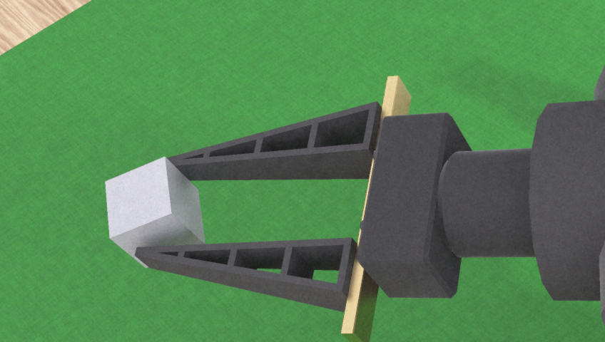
* **deeper object, the cube seen at (153, 208) vs the point at (573, 234):** The cube seen at (153, 208)
* **farther one between the point at (546, 159) and the point at (64, 6):** The point at (64, 6)
* **Euclidean the cube seen at (153, 208)–the point at (64, 6):** 1931 millimetres
* **camera-to-point at (244, 340) distance:** 730 millimetres
* **additional distance the point at (272, 132) beyond the point at (580, 159):** 108 millimetres
* **measured depth of the point at (330, 280):** 752 millimetres
* **the point at (330, 280) distance from the point at (546, 159):** 330 millimetres
